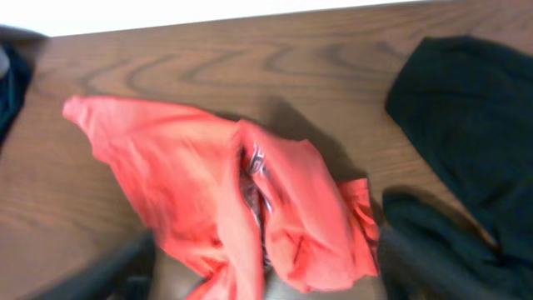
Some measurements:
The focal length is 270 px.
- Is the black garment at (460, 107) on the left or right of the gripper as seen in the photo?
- right
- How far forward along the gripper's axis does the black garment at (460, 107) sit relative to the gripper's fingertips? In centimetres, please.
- approx. 25.3 centimetres
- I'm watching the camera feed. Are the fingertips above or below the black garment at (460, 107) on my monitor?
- below
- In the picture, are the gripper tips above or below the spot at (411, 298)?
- above
